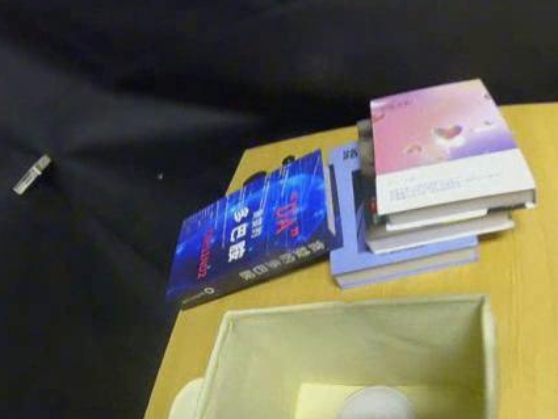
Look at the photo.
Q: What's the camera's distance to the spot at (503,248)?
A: 0.423 m
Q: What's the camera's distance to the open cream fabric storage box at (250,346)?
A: 0.322 m
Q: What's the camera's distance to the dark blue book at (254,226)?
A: 0.560 m
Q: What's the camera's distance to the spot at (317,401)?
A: 0.369 m
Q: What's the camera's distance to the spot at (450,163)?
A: 0.420 m
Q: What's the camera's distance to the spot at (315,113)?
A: 0.768 m
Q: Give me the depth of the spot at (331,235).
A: 0.472 m
